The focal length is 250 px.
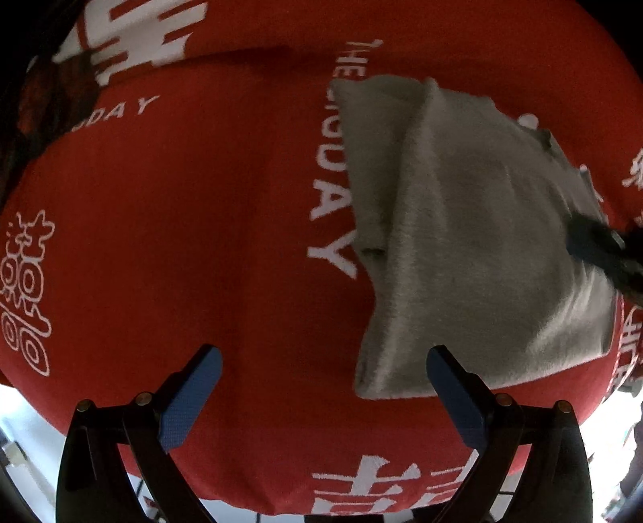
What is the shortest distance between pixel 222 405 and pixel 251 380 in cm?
3.2

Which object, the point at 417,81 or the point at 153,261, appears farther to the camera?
the point at 417,81

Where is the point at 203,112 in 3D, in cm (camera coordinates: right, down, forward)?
(-10.5, -14.1, 16.7)

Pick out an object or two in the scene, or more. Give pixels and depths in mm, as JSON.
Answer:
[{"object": "grey garment", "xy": [462, 241], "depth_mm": 152}, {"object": "red cloth", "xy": [181, 201], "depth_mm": 158}]

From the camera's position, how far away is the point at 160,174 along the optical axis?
6.13 inches

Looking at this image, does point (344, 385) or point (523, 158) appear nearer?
point (344, 385)

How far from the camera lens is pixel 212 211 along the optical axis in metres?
0.164

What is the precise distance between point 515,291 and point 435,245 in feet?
0.256

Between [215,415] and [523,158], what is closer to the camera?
[215,415]

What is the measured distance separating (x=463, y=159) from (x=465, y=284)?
106 mm

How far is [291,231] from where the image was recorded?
0.169 meters

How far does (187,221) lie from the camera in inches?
6.25

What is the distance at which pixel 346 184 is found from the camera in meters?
0.173

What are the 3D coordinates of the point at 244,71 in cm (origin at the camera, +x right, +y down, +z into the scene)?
(-7.8, -20.0, 17.8)

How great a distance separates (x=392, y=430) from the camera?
0.147m

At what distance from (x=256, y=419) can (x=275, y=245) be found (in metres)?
0.126

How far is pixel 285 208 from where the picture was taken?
173 mm

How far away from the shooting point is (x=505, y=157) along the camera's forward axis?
178mm
